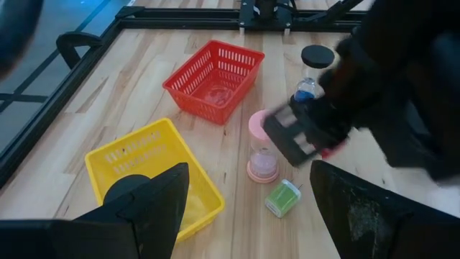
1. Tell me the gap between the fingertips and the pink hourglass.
~18.8 cm
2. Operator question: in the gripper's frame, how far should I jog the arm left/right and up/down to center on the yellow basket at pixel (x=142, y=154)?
left by 13.5 cm; down by 8.5 cm
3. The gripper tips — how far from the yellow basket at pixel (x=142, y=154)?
~25.5 cm
